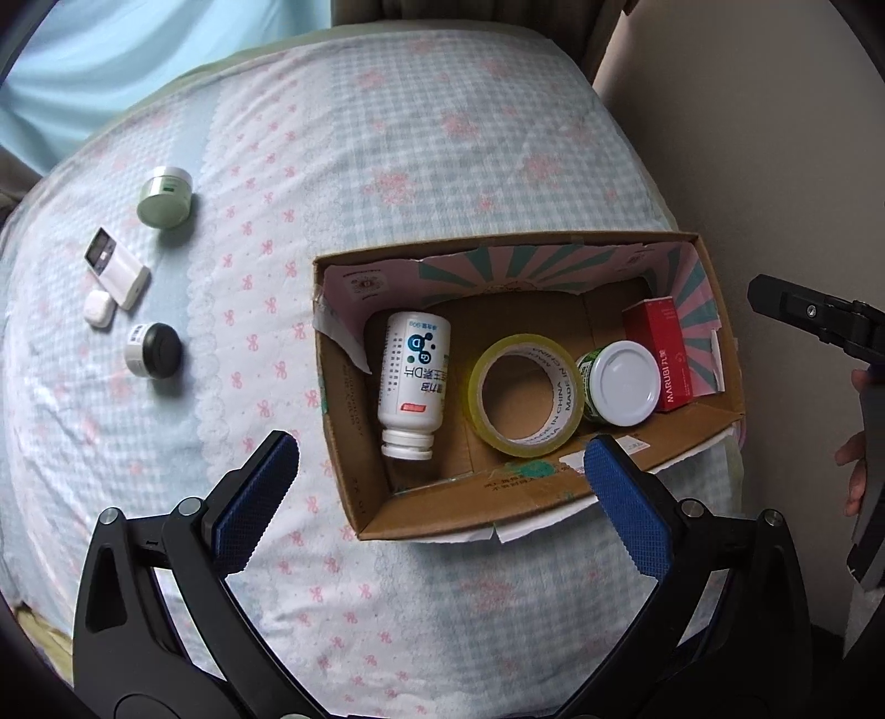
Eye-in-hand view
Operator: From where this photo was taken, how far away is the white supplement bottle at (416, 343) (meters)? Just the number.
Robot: 0.241
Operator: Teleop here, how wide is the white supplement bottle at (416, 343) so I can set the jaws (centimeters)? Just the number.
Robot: 4.6
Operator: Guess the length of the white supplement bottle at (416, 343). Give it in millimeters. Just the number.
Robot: 106
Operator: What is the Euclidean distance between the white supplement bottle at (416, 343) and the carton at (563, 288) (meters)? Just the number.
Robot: 0.146
